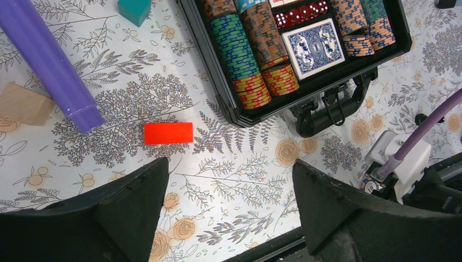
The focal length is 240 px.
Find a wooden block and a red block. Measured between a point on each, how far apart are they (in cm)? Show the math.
Wooden block: pixel (26, 106), depth ≈ 21.0 cm
Red block: pixel (164, 133), depth ≈ 26.5 cm
Offset in the image plane ≈ 11.3 cm
Depth offset = 26.5 - 21.0 = 5.5 cm
Straight-line distance = √(offset in the image plane² + depth offset²) = √(11.3² + 5.5²) = 12.6 cm
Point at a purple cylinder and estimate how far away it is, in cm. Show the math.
Pixel: (24, 27)
Edge pixels: (35, 73), (64, 53)
Apparent size = √((64 - 35)² + (73 - 53)²) = 35 px
Actual size ≈ 3.2 cm
Depth = focal length · actual size / apparent size = 240 · 3.2 / 35 = 21.9 cm
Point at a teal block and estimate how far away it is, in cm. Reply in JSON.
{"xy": [137, 13], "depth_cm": 24.8}
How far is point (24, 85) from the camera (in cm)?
23.4
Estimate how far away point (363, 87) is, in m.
0.346
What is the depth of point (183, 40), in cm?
29.0
